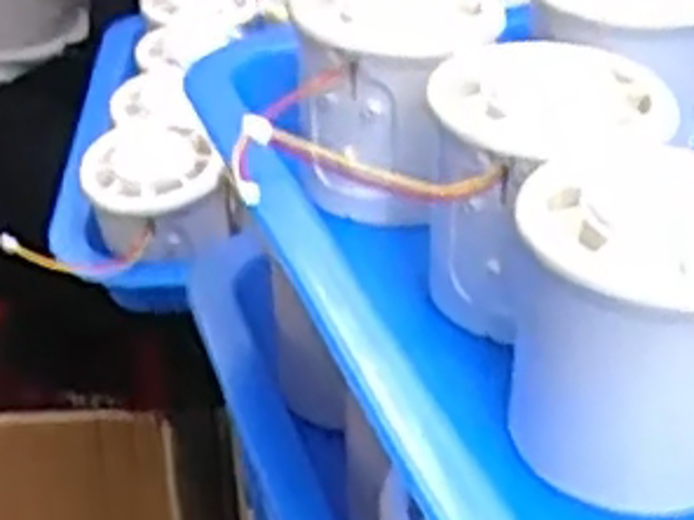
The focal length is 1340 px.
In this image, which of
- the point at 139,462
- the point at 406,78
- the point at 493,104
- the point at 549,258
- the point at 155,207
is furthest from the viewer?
the point at 139,462

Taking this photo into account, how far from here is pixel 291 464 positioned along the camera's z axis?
14.40 inches

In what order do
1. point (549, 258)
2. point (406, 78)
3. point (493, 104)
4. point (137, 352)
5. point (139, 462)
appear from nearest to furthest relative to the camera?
point (549, 258) → point (493, 104) → point (406, 78) → point (139, 462) → point (137, 352)

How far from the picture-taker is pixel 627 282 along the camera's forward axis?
24.8cm

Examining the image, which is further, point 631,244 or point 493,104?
point 493,104

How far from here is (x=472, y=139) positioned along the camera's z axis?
0.983 feet

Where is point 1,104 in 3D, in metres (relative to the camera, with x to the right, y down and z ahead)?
(-0.271, -0.123, 1.049)

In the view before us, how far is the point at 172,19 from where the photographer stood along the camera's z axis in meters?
0.659

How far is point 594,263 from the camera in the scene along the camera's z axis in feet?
0.829

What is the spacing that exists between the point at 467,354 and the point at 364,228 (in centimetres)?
5.9

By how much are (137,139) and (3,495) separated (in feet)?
1.752

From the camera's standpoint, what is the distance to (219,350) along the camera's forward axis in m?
0.376

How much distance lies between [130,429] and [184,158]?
46.9cm

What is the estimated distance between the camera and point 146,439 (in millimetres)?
953

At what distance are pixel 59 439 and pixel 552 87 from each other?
0.712 metres

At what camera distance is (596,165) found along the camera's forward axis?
27.7cm

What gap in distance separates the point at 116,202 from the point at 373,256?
0.562 feet

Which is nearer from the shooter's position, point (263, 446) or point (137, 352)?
point (263, 446)

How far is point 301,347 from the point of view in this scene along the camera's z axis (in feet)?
1.271

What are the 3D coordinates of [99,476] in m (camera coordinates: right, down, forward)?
(-0.179, 0.156, 0.976)

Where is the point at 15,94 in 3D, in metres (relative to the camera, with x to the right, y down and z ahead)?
(-0.263, -0.131, 1.059)

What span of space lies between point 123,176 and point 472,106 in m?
0.242

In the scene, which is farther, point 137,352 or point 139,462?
point 137,352
